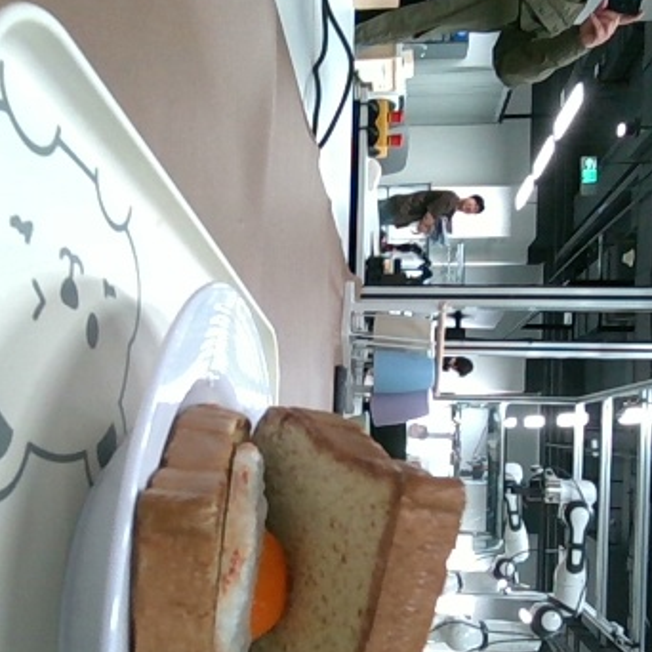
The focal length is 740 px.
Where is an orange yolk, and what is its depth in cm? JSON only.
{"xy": [275, 578], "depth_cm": 22.6}
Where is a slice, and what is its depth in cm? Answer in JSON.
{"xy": [363, 523], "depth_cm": 19.7}
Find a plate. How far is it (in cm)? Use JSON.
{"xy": [210, 361], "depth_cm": 23.2}
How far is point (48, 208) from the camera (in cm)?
19.5
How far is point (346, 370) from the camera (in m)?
1.20
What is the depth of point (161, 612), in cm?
16.6
